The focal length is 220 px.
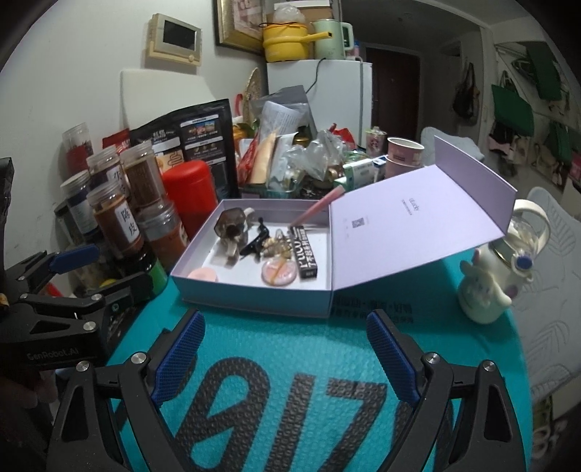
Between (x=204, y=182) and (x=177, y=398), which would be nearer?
(x=177, y=398)

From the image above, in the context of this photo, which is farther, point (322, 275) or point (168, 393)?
point (322, 275)

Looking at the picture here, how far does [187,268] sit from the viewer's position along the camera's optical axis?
32.8cm

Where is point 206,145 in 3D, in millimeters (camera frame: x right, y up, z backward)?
(-175, 227, -436)

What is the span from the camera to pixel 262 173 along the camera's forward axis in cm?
49.2

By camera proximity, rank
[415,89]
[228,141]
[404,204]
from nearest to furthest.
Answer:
[404,204] < [228,141] < [415,89]

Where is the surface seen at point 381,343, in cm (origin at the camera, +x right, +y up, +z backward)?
(4.5, -4.5, -9.3)

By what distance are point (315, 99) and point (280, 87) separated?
186mm

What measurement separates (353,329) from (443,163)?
310 millimetres

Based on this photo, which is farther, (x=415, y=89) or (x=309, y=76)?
(x=415, y=89)

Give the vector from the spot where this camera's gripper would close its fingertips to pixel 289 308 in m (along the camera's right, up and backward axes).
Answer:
(0.004, -0.042, -0.153)

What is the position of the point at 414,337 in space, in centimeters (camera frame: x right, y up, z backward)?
(17.1, -12.0, -24.5)

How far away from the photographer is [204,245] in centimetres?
38.3

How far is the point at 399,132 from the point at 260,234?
150.51 inches

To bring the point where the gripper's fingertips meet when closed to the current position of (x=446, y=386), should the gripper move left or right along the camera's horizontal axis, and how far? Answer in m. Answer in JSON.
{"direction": "right", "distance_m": 0.056}

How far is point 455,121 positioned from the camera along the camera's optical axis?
1631 mm

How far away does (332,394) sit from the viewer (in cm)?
20.4

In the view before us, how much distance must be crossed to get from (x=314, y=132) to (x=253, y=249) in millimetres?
503

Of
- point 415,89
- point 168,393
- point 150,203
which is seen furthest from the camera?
point 415,89

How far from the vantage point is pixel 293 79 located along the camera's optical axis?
0.847 m

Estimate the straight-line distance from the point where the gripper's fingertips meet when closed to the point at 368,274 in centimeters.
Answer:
14.2

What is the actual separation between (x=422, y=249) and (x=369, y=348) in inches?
5.34

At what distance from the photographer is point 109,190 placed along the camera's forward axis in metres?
0.234

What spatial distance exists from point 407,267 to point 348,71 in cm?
101.5

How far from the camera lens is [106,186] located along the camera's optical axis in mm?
228

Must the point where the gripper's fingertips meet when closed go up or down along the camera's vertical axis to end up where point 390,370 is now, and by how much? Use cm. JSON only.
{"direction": "down", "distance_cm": 1.7}

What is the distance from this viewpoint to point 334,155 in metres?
0.541
